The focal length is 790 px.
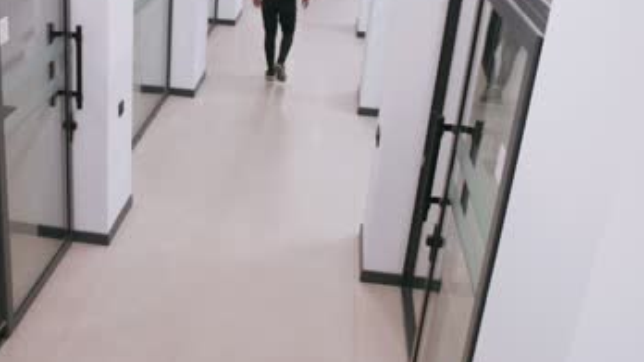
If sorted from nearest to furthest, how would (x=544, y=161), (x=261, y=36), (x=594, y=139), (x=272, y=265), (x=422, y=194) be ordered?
1. (x=594, y=139)
2. (x=544, y=161)
3. (x=422, y=194)
4. (x=272, y=265)
5. (x=261, y=36)

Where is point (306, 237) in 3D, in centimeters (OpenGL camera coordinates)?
(-12, -38, -541)

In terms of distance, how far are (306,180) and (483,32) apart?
9.12ft

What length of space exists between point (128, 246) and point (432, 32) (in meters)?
2.30

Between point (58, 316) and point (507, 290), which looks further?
point (58, 316)

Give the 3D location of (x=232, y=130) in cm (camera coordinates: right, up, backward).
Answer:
(-81, 46, -702)

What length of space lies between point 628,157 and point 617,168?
0.05 metres

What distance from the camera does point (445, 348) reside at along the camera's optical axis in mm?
3553

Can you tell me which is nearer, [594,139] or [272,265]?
[594,139]

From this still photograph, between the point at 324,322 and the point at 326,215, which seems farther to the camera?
the point at 326,215

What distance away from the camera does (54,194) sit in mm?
4644

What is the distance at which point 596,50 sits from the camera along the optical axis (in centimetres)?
165

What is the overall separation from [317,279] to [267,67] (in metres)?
4.11

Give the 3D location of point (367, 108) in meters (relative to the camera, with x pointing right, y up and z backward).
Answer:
(0.41, 0.70, -7.59)

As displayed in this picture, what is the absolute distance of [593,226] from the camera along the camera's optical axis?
156cm

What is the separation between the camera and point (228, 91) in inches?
314

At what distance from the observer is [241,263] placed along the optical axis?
499 centimetres

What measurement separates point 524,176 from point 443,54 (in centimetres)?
218

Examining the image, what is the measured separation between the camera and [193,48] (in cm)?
742

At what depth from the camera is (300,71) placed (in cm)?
881

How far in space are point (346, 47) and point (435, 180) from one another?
572cm

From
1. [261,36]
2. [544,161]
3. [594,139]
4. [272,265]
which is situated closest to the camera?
[594,139]

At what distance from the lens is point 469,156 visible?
3581mm
